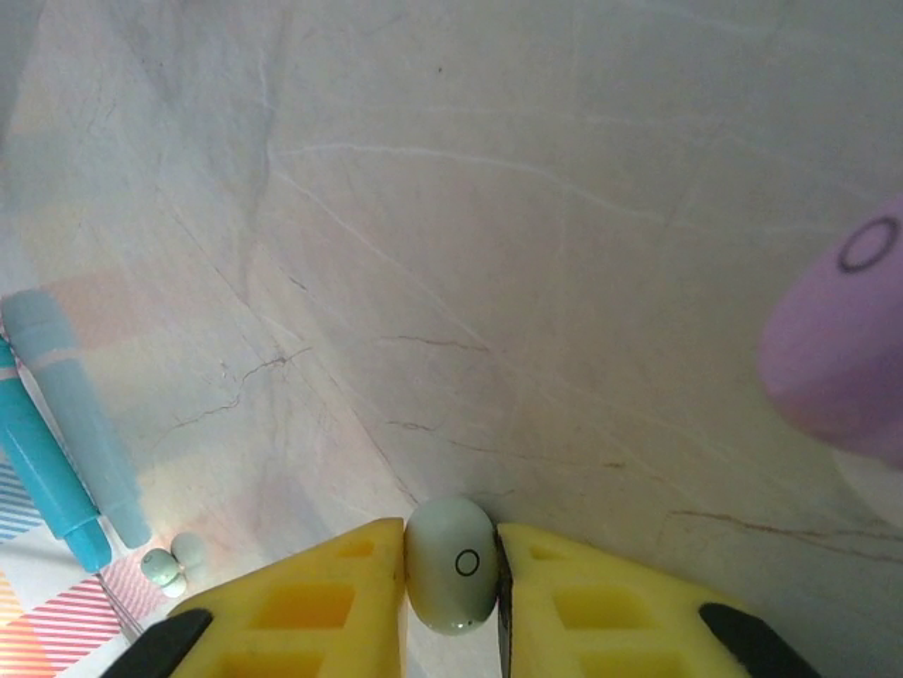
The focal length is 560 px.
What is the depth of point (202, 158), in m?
0.118
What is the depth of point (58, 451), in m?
0.437
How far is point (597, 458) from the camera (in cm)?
7.3
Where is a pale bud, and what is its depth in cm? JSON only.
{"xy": [452, 562], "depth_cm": 8.4}
